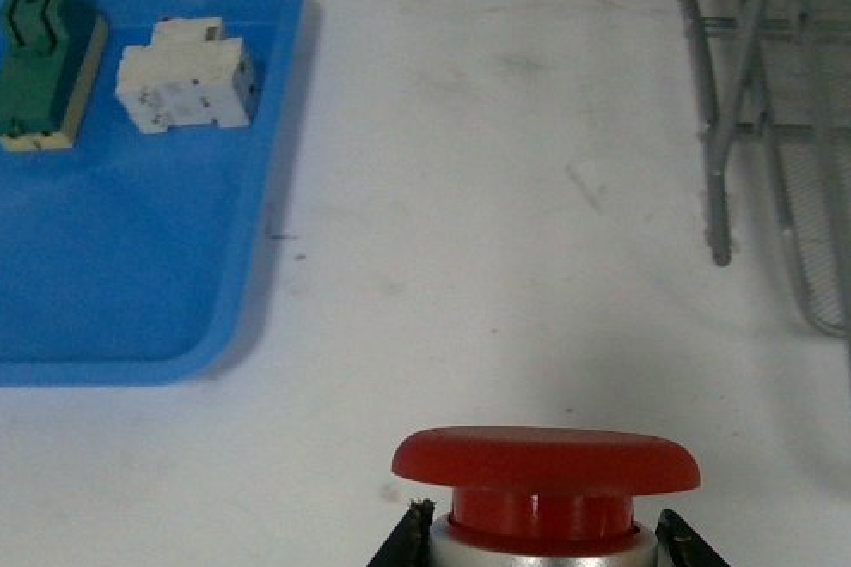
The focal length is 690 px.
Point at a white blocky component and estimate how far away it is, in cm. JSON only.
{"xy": [186, 78], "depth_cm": 43.9}
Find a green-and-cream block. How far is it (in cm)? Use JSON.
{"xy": [40, 67], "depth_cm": 46.5}
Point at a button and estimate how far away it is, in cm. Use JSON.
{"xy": [545, 500], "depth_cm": 8.2}
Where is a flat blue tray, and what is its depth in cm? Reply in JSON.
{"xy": [110, 270], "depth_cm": 42.2}
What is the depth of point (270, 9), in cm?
50.0
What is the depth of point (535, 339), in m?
0.38
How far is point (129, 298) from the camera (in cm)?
41.2
